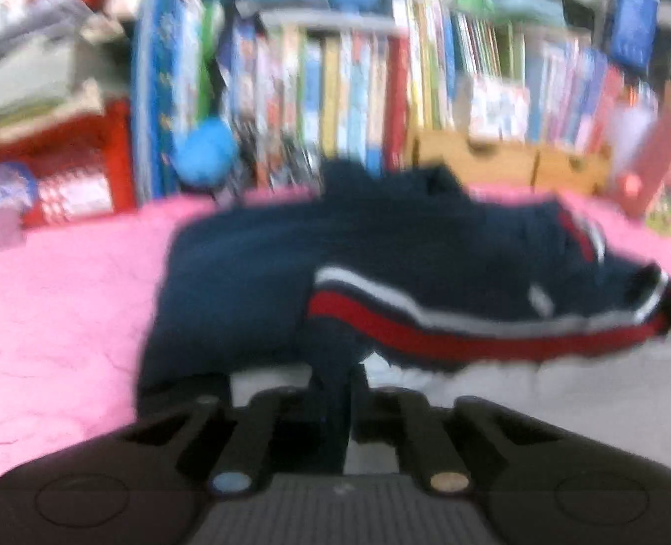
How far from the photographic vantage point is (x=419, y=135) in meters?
0.478

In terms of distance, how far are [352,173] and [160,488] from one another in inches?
14.05

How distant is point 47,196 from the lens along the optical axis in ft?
1.099

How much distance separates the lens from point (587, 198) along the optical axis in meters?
0.577

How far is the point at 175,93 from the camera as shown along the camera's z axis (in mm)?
357

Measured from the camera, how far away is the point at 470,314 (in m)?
0.205

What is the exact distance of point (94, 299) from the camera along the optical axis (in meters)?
0.241

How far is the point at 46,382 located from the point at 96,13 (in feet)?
1.252

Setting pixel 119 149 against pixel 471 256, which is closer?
pixel 471 256

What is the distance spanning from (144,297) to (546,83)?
0.658 m

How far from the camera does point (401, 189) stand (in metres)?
0.395

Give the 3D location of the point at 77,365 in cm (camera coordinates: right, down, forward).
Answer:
(-15.9, 5.6, 18.1)

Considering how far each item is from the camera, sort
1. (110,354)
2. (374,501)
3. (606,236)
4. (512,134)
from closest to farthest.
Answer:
1. (374,501)
2. (110,354)
3. (606,236)
4. (512,134)

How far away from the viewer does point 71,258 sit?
289 millimetres

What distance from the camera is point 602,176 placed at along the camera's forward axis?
587 millimetres

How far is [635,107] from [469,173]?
0.440 meters

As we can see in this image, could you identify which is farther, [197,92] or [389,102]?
[389,102]

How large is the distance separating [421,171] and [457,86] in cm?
19.5

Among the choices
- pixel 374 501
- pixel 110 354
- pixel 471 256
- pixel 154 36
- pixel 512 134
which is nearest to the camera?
pixel 374 501

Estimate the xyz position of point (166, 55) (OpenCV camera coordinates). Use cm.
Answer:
(-19.0, -24.4, 33.0)

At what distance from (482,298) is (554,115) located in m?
0.521

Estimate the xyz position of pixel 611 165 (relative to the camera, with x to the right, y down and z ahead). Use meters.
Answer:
(0.559, -0.224, 0.574)

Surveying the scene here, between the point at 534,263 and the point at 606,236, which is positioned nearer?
the point at 534,263
